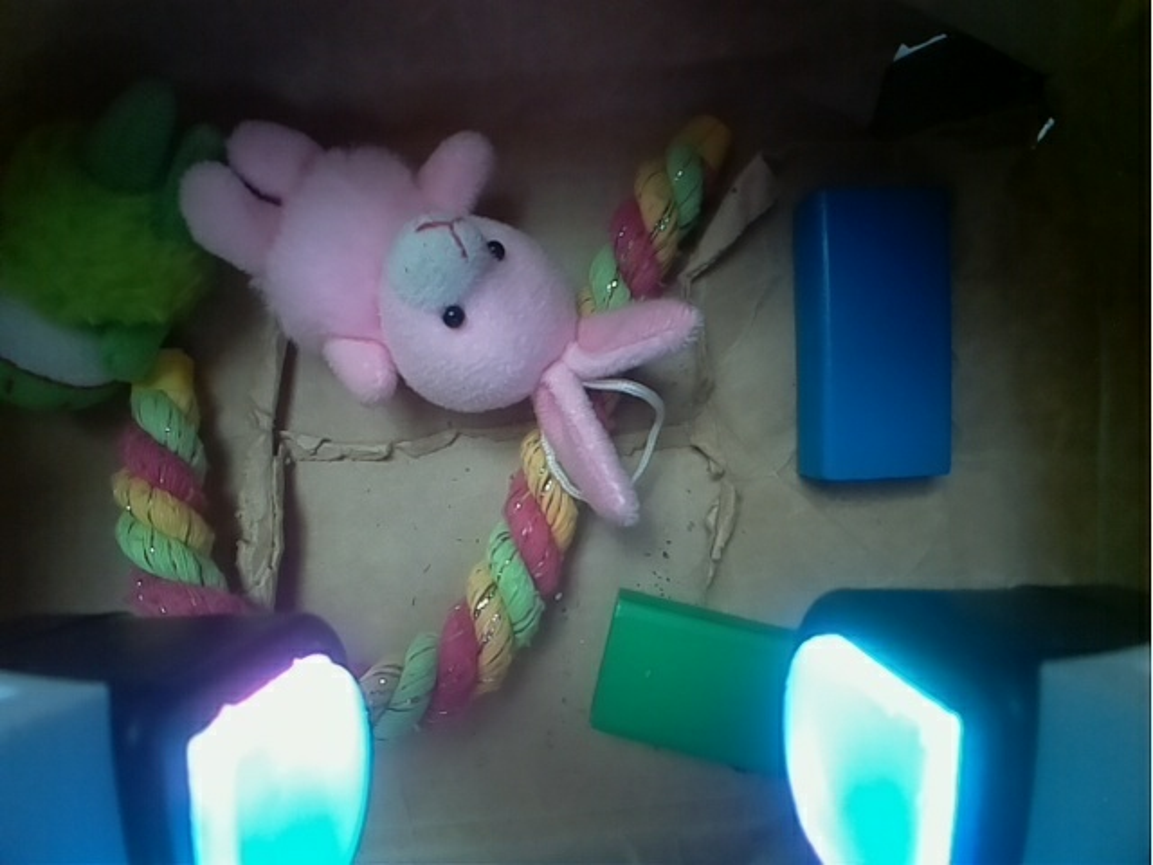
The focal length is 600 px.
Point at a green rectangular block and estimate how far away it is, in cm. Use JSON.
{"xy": [694, 682], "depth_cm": 13.9}
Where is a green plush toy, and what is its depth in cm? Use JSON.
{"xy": [90, 236], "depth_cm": 12.0}
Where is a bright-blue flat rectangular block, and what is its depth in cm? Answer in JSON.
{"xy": [874, 332], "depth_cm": 13.5}
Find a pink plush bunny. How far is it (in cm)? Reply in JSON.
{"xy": [442, 298], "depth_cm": 11.6}
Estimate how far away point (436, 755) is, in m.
0.152
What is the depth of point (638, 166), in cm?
15.0
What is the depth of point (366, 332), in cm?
13.0
